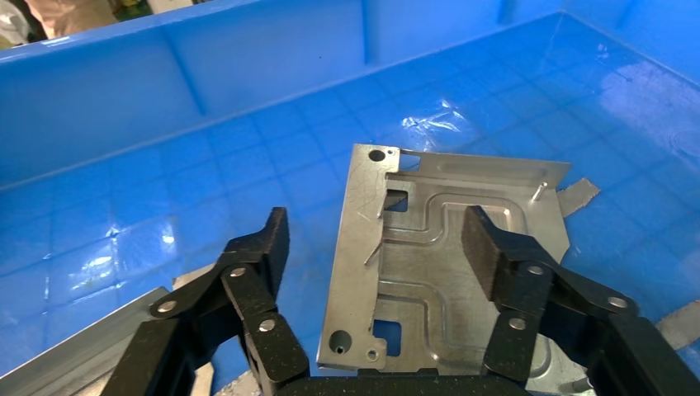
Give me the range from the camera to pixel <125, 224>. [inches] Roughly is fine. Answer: ~13 in.
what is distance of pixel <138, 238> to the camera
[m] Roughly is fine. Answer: ~0.31 m.
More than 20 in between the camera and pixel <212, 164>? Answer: Nope.
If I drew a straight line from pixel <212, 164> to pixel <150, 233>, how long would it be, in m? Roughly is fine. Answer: ~0.09 m.
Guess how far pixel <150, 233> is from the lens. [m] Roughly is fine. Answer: ~0.31 m.
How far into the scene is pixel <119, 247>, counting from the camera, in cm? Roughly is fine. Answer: ~30 cm.
